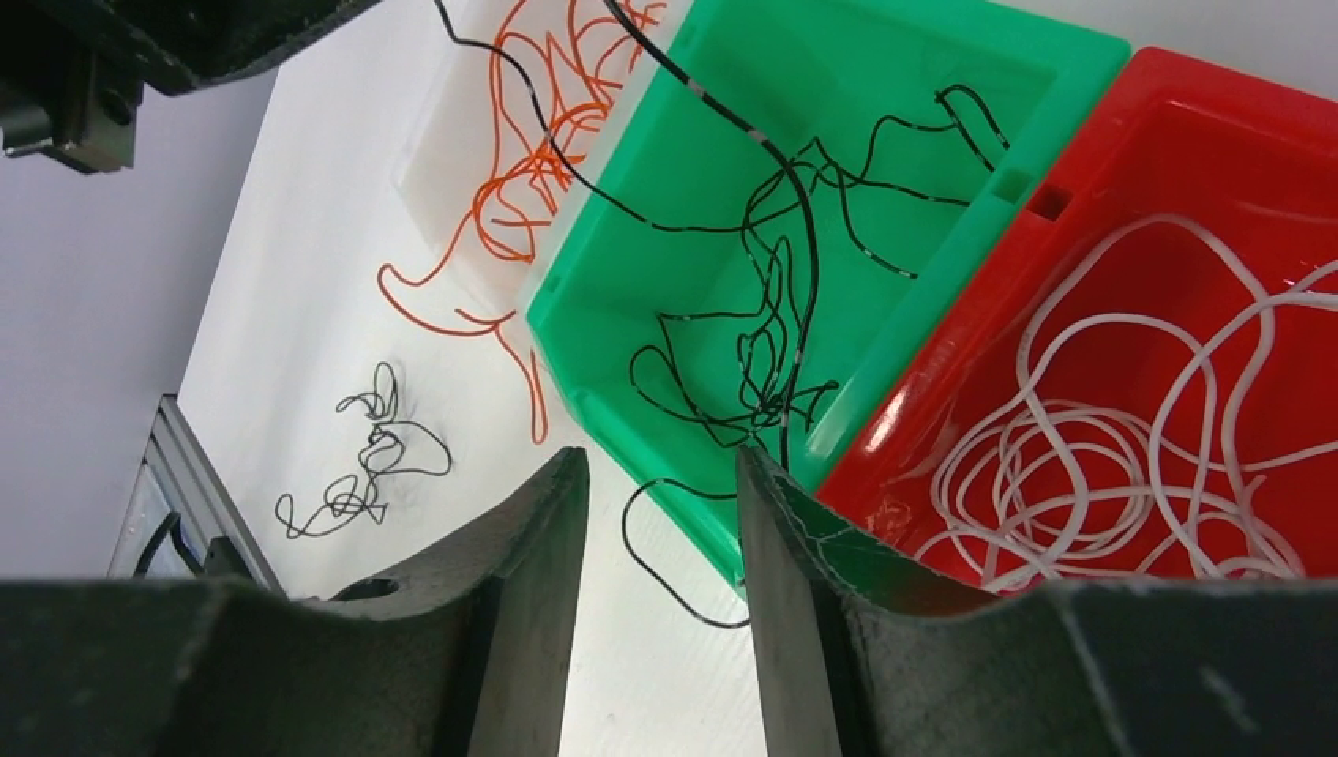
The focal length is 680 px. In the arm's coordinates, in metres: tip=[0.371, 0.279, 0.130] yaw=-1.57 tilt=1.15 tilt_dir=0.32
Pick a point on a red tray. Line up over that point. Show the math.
Red tray: pixel (1206, 142)
Spot straight below the gripper: (852, 469)
Error right in the image: about 0.104 m
Error up in the image: about 0.061 m
Image right, in the arm's axes = (cos(yaw), sin(yaw)) = (cos(-1.57), sin(-1.57)) = (0.001, -1.000)
Image up, in the arm's axes = (-sin(yaw), cos(yaw)) = (1.000, 0.001)
Move = error right * image right + error up * image up = 0.104 * (0.001, -1.000) + 0.061 * (1.000, 0.001) = (0.061, -0.104) m
Target = tip + move = (0.371, 0.279) + (0.061, -0.104) = (0.432, 0.175) m
Length of the move = sqrt(0.061^2 + (-0.104)^2) = 0.121 m
Lined up before the move (within 0.02 m)? 0.121 >= 0.02, so no
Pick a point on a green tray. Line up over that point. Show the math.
Green tray: pixel (814, 63)
Spot straight below the gripper: (852, 469)
Error right in the image: about 0.009 m (measured in the arm's xy plane; from this camera angle, the point appears left of the landing spot)
Error up in the image: about 0.132 m
Image right, in the arm's axes = (cos(yaw), sin(yaw)) = (cos(-1.57), sin(-1.57)) = (0.001, -1.000)
Image up, in the arm's axes = (-sin(yaw), cos(yaw)) = (1.000, 0.001)
Move = error right * image right + error up * image up = 0.009 * (0.001, -1.000) + 0.132 * (1.000, 0.001) = (0.132, -0.009) m
Target = tip + move = (0.371, 0.279) + (0.132, -0.009) = (0.503, 0.270) m
Length of the move = sqrt(0.132^2 + (-0.009)^2) = 0.132 m
Lined up before the move (within 0.02 m)? 0.132 >= 0.02, so no
